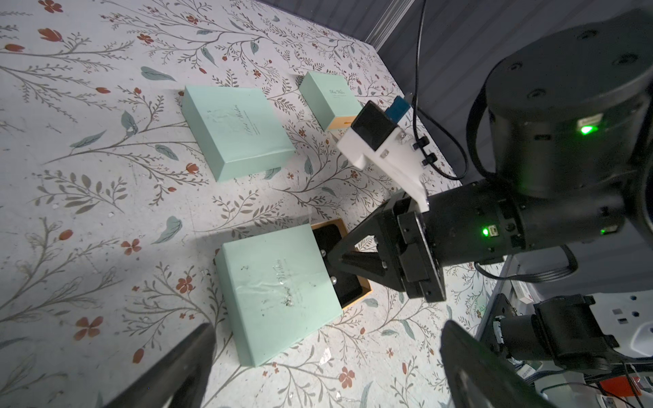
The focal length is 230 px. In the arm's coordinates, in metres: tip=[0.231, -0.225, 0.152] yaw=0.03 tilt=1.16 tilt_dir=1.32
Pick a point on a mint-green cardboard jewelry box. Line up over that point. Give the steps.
Mint-green cardboard jewelry box: at (282, 301)
Spot straight below the gripper: (250, 351)
Offset right in the image ≈ 0.020 m
Offset up in the image ≈ 0.034 m
Image right, in the arm's axes = (cos(yaw), sin(yaw)) = (cos(0.03), sin(0.03)) = (1.000, 0.030)
Image up, in the arm's axes = (-sin(yaw), cos(yaw)) = (-0.030, 1.000)
Move = offset right · image right + offset up · image up = 0.020 · (1.000, 0.030) + 0.034 · (-0.030, 1.000) = (0.019, 0.035) m
Target = tip + move = (0.231, -0.225) + (0.019, 0.035) = (0.250, -0.190) m
Distance to move = √(0.019² + 0.035²) = 0.040 m
Lined up before moving (within 0.02 m)? 0.040 ≥ 0.02, so no
